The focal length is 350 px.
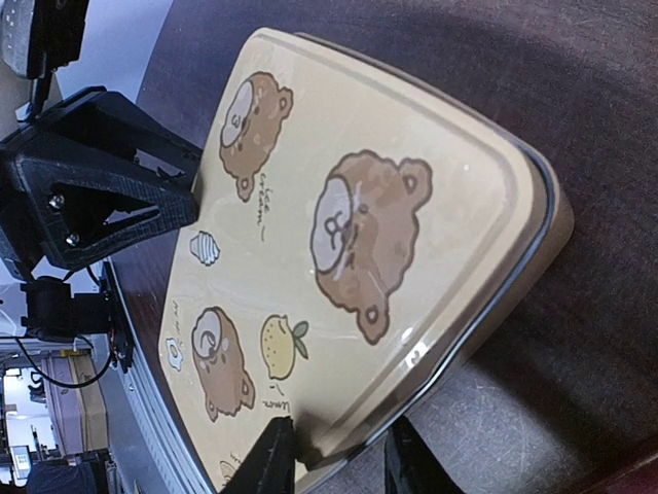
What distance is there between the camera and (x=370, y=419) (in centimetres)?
7.4

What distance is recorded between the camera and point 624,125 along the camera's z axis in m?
0.081

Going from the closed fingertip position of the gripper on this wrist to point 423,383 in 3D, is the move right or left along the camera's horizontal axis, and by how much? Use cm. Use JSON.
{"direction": "right", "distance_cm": 1.7}

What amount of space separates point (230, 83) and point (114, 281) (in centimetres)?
47.7

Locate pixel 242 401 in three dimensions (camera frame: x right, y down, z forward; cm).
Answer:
(-3.3, 5.6, 11.4)

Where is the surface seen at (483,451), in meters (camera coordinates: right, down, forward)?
(0.057, 0.078, 0.108)

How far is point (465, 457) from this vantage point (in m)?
0.113

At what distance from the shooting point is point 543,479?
0.090m

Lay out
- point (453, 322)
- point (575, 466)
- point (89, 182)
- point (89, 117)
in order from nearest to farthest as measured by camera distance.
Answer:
point (453, 322), point (575, 466), point (89, 182), point (89, 117)

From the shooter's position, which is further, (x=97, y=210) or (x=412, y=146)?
(x=97, y=210)

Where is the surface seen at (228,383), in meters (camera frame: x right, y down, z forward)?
(-0.039, 0.052, 0.120)

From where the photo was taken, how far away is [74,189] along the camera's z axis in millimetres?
120

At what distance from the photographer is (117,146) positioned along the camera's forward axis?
0.478ft

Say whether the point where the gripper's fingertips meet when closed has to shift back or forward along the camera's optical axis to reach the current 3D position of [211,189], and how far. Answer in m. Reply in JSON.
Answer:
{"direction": "forward", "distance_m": 0.034}

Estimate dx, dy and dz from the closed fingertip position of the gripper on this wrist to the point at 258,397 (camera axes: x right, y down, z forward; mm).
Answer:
(-27, -4, 14)

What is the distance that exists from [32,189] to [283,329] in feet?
0.392

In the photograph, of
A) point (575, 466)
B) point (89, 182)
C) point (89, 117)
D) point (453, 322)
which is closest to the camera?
point (453, 322)

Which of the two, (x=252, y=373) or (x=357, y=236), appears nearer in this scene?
(x=357, y=236)

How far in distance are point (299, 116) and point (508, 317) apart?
93 millimetres

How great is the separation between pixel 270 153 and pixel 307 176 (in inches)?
0.73

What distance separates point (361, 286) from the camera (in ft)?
0.248

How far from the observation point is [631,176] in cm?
8.0

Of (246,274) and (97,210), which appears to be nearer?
(246,274)

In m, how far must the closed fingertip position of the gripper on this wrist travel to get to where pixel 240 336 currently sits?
0.046

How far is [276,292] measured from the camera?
0.321ft

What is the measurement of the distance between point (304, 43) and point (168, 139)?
8.5 cm

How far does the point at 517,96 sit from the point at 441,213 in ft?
0.265
